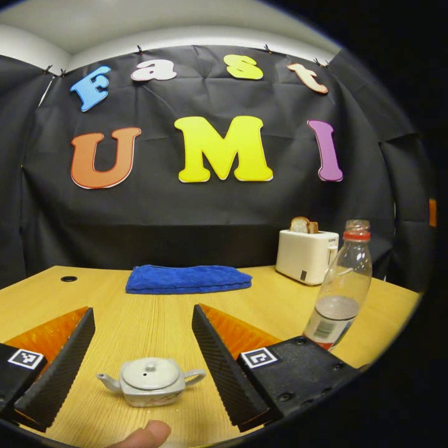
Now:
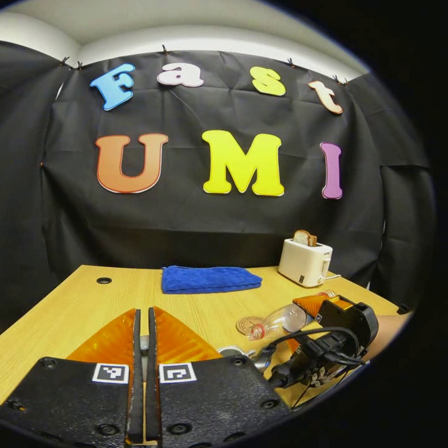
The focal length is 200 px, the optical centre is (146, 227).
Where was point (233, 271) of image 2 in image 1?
[217, 270]
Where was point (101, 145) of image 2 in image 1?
[76, 143]
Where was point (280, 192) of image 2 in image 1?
[268, 176]
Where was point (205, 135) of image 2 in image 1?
[177, 122]
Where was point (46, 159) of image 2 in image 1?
[26, 161]
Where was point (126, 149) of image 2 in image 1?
[100, 145]
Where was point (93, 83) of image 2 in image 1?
[73, 87]
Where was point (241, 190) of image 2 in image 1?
[222, 176]
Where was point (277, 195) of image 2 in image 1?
[265, 180]
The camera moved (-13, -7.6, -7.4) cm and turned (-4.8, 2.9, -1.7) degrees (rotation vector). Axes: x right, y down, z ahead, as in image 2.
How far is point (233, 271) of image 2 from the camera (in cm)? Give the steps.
Same point in image 1: (217, 270)
Lens distortion: too large to triangulate
Depth by eye ≈ 65.0 cm
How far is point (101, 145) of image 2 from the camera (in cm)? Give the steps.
Same point in image 1: (76, 143)
Lens distortion: too large to triangulate
Depth by eye ≈ 78.0 cm
